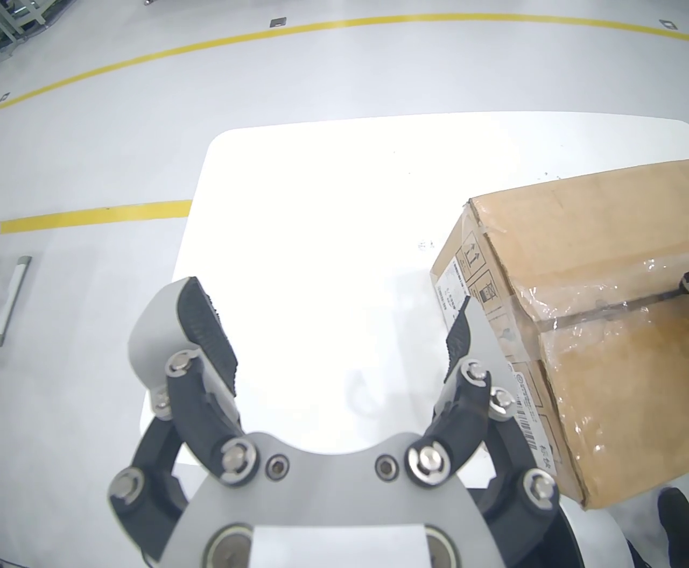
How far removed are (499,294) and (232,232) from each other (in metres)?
0.398

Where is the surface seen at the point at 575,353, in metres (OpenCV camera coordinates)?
(0.165, 0.046, 0.167)

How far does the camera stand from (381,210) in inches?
16.46

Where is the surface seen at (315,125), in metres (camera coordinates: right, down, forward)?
(-0.038, -0.317, 0.498)

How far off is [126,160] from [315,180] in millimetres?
1601

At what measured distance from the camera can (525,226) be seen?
0.670 feet

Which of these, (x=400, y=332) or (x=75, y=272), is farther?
(x=75, y=272)

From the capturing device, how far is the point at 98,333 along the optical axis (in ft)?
3.548

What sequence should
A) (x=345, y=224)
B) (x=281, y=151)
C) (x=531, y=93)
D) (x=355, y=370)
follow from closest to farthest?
(x=355, y=370) → (x=345, y=224) → (x=281, y=151) → (x=531, y=93)

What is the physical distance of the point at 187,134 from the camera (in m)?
1.419

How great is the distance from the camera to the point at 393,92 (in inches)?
54.06

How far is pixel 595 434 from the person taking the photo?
0.151 metres

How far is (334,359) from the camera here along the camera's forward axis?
0.351 metres

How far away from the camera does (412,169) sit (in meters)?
0.437

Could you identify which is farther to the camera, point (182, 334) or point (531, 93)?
point (531, 93)

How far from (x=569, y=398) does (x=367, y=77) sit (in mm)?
1801

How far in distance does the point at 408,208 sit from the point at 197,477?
49.5 centimetres

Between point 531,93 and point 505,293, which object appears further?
point 531,93

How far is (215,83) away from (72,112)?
1.108m

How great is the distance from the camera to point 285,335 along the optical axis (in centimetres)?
36.9

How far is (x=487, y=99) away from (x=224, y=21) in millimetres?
1989

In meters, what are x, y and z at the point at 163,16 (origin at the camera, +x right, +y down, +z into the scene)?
(-1.457, -2.284, 1.938)

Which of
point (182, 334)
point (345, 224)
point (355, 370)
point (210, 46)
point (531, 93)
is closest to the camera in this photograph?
point (182, 334)
